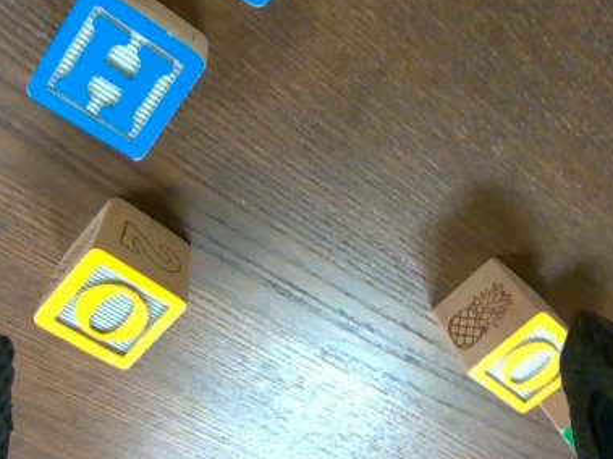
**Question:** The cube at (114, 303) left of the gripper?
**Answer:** Yes

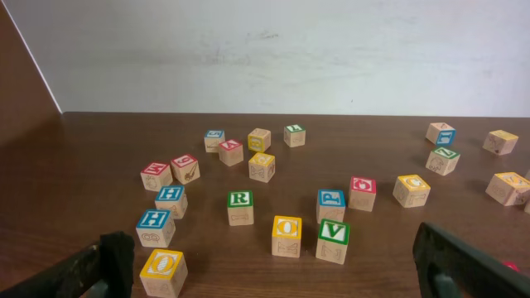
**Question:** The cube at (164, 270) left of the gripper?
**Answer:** Yes

